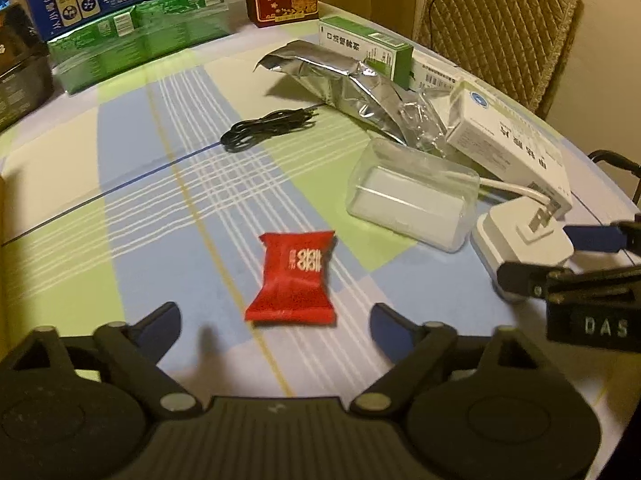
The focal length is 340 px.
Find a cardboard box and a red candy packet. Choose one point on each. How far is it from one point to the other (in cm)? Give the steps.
Cardboard box: pixel (386, 53), depth ~ 28.5 cm
Red candy packet: pixel (291, 295), depth ~ 17.1 cm
Difference in the image plane ~ 22.9 cm
Depth difference = 28.5 - 17.1 = 11.4 cm
Total distance = sqrt(difference in the image plane**2 + depth difference**2) = sqrt(22.9**2 + 11.4**2) = 25.6 cm
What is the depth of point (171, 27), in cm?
39.8
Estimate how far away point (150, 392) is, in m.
0.062
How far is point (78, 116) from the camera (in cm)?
35.3
